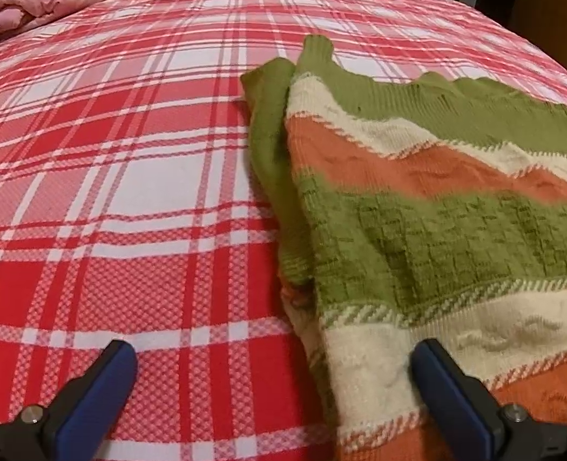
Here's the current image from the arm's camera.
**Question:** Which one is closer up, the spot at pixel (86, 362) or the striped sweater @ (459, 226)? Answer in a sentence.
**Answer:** When the spot at pixel (86, 362) and the striped sweater @ (459, 226) are compared by distance to the camera, the closer is the spot at pixel (86, 362).

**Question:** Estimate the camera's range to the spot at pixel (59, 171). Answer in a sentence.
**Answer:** From the viewpoint of this photo, the spot at pixel (59, 171) is 16.2 cm away.

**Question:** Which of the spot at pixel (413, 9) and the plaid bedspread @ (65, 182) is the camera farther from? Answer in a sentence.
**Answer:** Of the spot at pixel (413, 9) and the plaid bedspread @ (65, 182), the one farther from the camera is the spot at pixel (413, 9).

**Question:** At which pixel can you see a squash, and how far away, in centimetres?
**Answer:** The camera can't see the squash from here.

